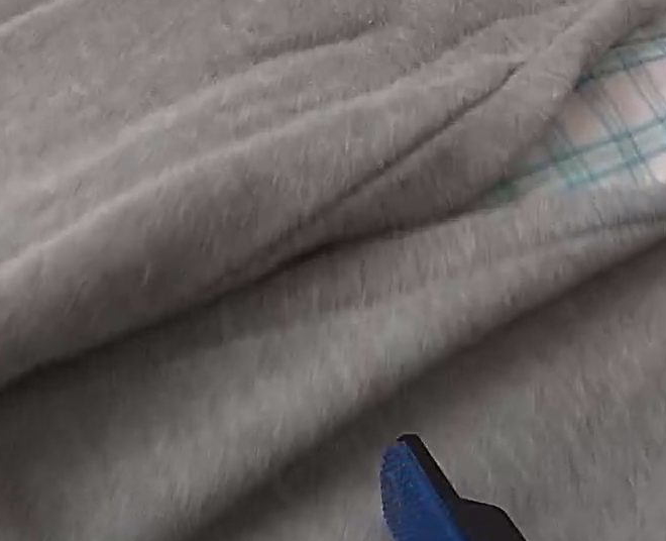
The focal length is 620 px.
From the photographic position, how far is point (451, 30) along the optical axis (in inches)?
8.14

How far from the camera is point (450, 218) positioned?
0.159m

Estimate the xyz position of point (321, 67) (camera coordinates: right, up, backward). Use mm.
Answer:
(-2, 63, -187)

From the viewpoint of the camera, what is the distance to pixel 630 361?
0.156 meters

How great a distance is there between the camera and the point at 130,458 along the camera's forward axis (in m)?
0.118

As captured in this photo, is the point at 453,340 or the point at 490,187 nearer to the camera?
the point at 453,340

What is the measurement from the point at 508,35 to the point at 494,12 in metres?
0.016

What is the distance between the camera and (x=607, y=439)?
0.478 feet

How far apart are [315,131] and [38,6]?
12.1 cm

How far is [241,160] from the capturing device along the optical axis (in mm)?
135

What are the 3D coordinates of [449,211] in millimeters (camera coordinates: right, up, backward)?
(31, 15, -160)

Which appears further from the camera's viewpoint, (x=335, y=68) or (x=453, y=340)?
(x=335, y=68)

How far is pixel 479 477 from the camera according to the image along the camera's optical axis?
0.437 ft

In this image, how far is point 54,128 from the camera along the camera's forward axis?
16.0cm

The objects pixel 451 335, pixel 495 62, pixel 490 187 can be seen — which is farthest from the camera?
pixel 495 62

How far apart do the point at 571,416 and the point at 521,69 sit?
10.7cm

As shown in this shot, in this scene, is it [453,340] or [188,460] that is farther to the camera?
[453,340]

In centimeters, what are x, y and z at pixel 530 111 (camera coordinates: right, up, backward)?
(6.2, 4.7, -17.8)

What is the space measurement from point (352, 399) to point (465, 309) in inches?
1.35

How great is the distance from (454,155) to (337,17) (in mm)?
74

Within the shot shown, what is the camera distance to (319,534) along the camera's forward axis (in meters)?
0.121

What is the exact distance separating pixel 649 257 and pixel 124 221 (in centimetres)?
15.0

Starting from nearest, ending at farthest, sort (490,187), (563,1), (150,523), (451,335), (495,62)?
(150,523) < (451,335) < (490,187) < (495,62) < (563,1)
